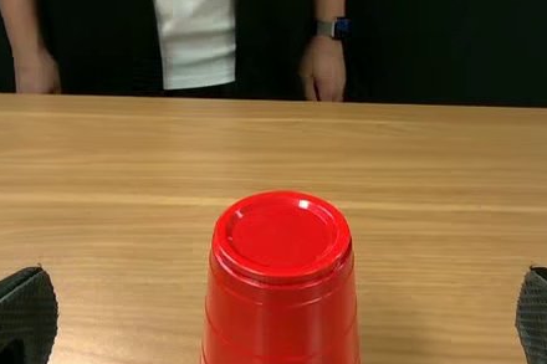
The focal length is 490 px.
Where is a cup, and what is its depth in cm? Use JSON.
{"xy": [280, 352], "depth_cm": 20.3}
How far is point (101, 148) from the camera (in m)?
0.517
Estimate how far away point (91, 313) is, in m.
0.319
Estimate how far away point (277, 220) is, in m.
0.225
